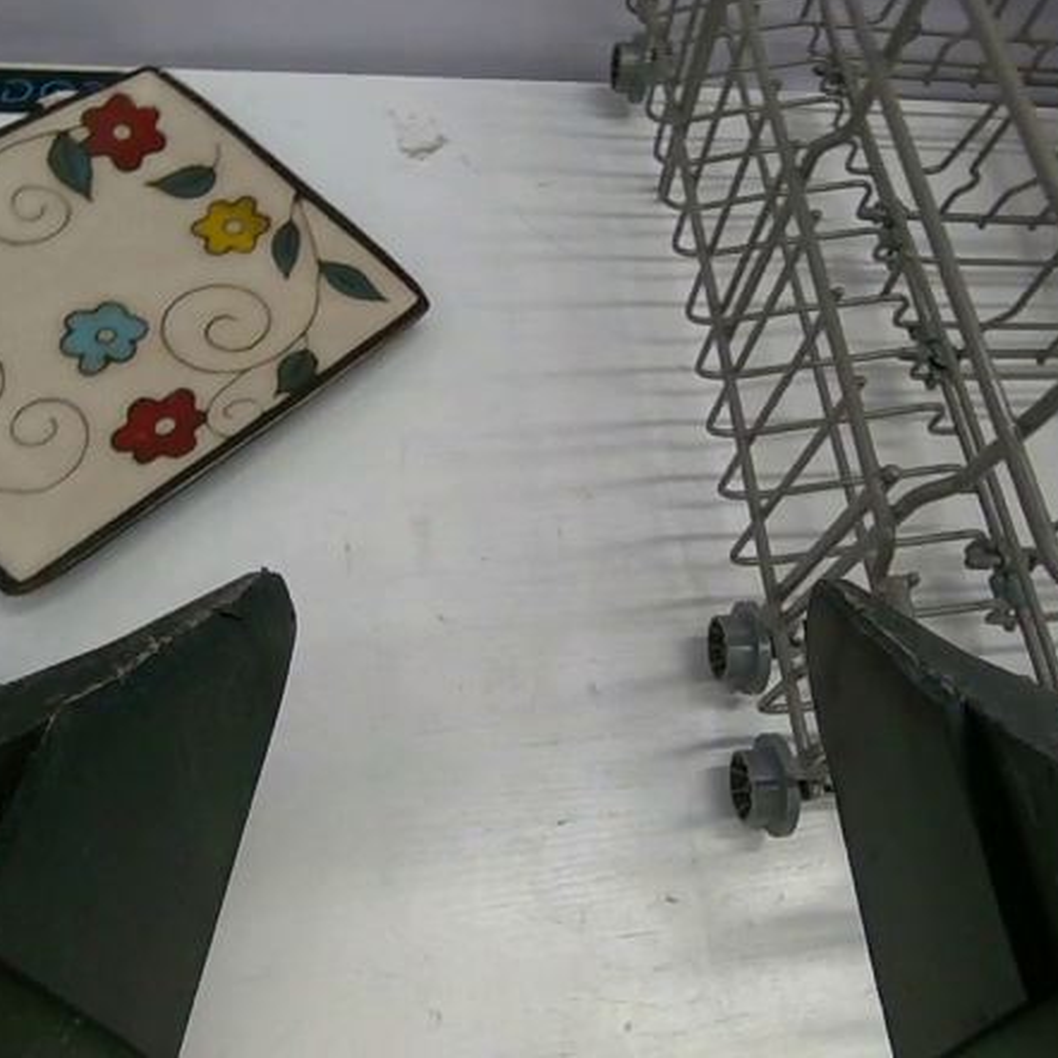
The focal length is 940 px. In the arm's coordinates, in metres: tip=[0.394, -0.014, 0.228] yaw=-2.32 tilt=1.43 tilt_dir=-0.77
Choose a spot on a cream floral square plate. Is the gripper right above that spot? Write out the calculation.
Cream floral square plate: pixel (99, 293)
Where the gripper would land: (472, 849)
Error right in the picture ≈ -0.180 m
Error up in the picture ≈ 0.226 m
Picture right, in the arm's axes = (cos(yaw), sin(yaw)) = (cos(-2.32), sin(-2.32)) = (-0.681, -0.732)
Picture up, in the arm's axes = (-sin(yaw), cos(yaw)) = (0.732, -0.681)
Move = error right * picture right + error up * picture up = -0.180 * (-0.681, -0.732) + 0.226 * (0.732, -0.681) = (0.288, -0.022) m
Target = tip + move = (0.394, -0.014) + (0.288, -0.022) = (0.682, -0.036) m
Distance to move = sqrt(0.288^2 + (-0.022)^2) = 0.289 m
Lined up (within 0.02 m)? 0.289 >= 0.02, so no
